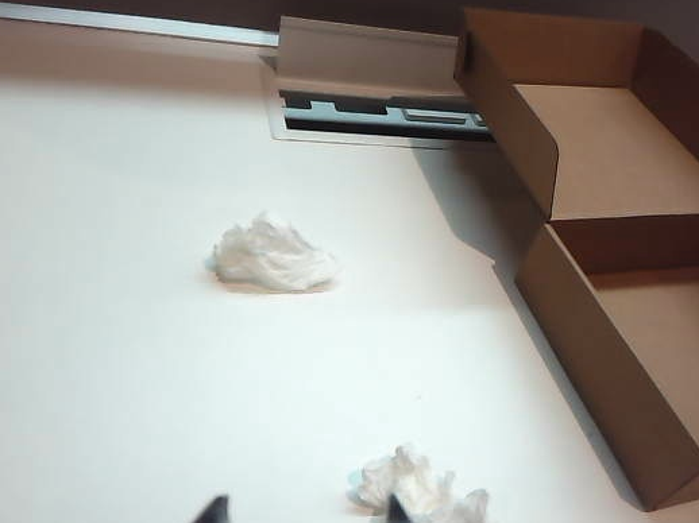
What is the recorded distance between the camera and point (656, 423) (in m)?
0.340

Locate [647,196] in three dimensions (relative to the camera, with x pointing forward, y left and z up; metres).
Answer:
(0.477, -0.233, 0.051)

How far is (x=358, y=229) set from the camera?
47.2cm

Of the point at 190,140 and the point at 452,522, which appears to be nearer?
the point at 452,522

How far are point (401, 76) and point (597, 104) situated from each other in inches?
7.51

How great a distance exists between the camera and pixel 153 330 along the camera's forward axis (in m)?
0.373

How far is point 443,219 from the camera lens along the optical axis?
0.501 m

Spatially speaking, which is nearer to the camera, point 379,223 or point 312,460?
point 312,460

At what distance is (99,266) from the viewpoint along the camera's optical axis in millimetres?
398

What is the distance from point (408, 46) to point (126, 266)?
35.8cm

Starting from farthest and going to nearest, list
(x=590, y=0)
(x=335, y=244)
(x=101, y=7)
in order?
(x=590, y=0)
(x=101, y=7)
(x=335, y=244)

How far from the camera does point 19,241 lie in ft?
1.310

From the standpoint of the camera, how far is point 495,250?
48.8 centimetres

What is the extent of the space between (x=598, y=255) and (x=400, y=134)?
211 millimetres

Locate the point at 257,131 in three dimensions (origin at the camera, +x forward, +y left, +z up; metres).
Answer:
(0.531, 0.079, 0.112)

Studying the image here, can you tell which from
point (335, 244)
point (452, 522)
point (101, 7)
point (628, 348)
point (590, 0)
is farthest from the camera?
point (590, 0)

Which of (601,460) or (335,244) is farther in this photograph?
(335,244)

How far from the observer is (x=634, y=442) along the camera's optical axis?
35.8cm

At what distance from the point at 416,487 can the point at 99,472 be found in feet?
0.530

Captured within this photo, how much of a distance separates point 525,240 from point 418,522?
265 millimetres

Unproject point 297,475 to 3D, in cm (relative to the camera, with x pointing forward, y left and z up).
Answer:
(32.8, 2.8, -11.5)

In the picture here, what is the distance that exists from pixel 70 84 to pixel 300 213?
0.229m

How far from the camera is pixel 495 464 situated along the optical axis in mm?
356
